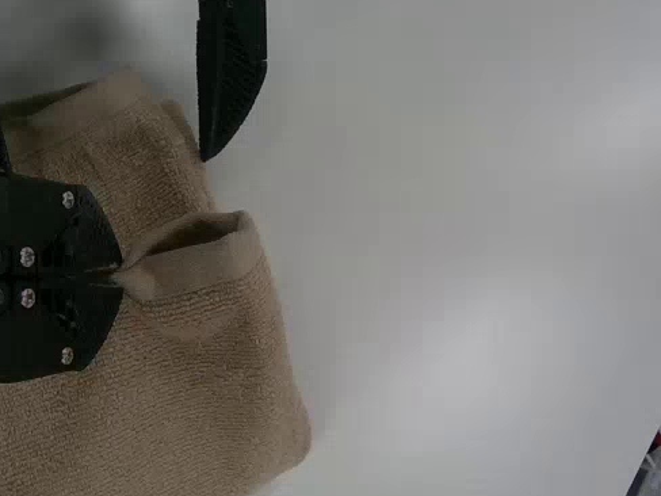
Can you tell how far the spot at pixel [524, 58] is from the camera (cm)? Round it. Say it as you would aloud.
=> forty-seven centimetres
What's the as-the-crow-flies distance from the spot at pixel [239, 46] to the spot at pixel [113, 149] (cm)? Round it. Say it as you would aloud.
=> eight centimetres
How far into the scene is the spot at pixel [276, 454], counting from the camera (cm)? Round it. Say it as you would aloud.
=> twenty-nine centimetres
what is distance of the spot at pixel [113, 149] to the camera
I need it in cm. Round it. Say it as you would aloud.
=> twenty-seven centimetres
